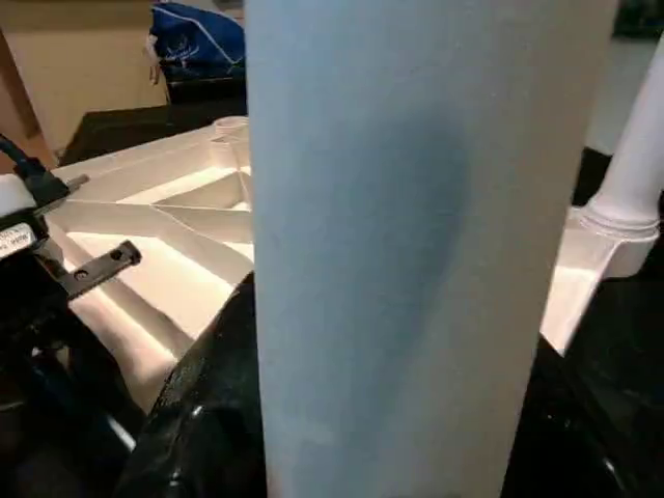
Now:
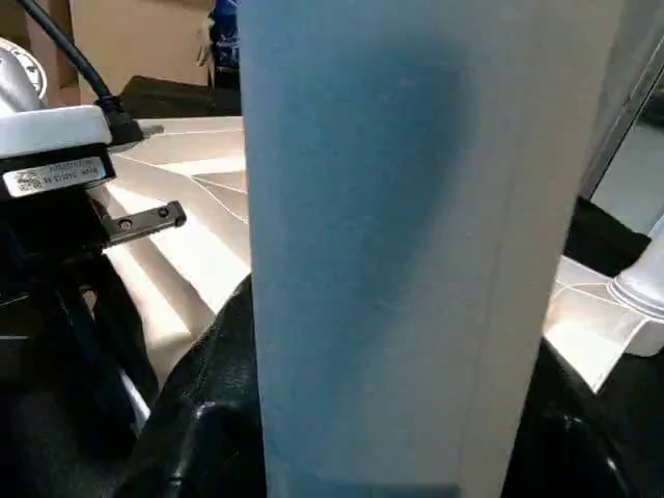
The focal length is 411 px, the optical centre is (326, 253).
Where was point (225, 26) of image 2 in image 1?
[170, 39]
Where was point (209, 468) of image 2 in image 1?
on the gripper
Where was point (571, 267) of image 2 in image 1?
hidden
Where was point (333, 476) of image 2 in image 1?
out of view
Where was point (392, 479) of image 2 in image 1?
out of view
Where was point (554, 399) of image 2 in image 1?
on the gripper
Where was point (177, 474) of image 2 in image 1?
on the gripper
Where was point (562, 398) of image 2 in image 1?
on the gripper
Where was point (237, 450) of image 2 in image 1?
on the gripper
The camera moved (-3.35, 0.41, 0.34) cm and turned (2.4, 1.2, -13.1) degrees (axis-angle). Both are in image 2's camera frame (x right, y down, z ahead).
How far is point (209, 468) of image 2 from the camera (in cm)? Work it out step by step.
Match in image 1: it moves with the camera, so can't triangulate
Depth ≈ 6.0 cm
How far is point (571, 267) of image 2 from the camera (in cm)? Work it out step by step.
Match in image 1: hidden, so can't triangulate
Depth ≈ 38.0 cm
